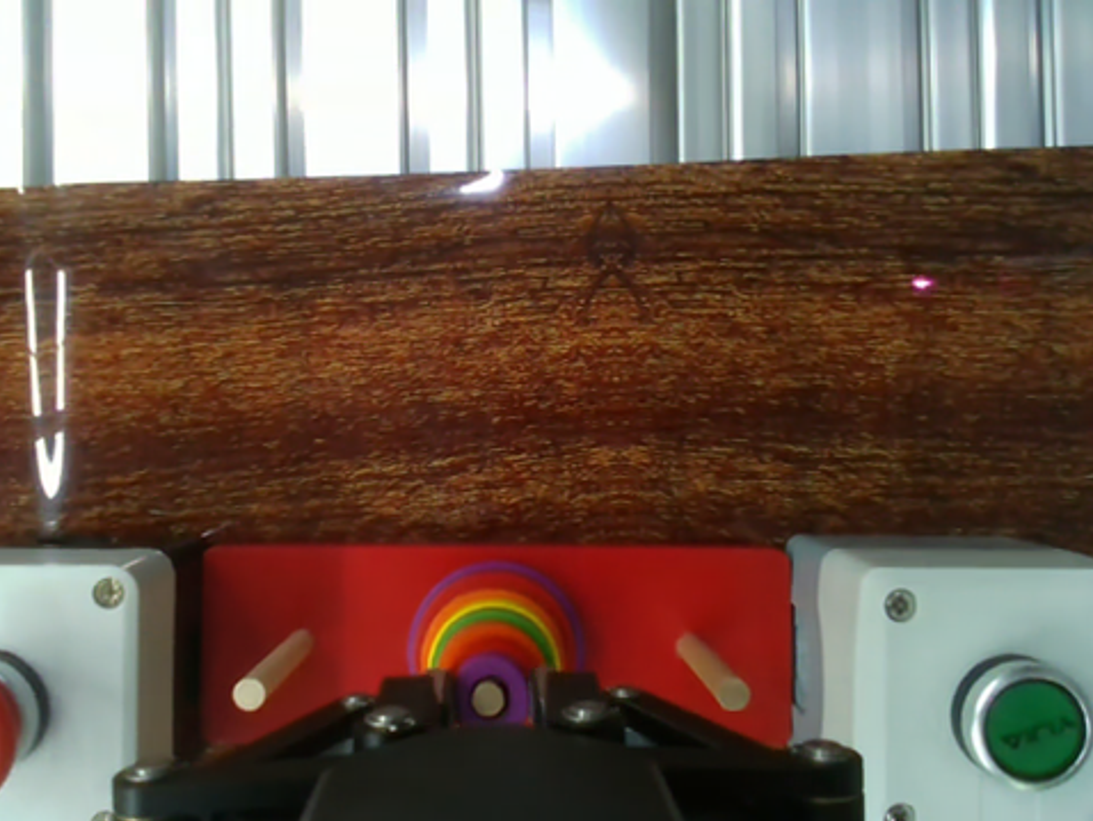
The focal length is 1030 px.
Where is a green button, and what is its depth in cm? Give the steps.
Position in the image: (1036, 719)
Edge pixels: (999, 695), (1072, 767)
Span in pixels = sqrt((1072 - 999)^2 + (767 - 695)^2) = 103 px
Real span ≈ 2.3 cm
Distance from the camera = focal length * real span / span in pixels = 1030 * 2.3 / 103 = 23.0 cm
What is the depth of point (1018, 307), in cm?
32.7
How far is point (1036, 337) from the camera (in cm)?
32.6
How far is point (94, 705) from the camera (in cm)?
25.7
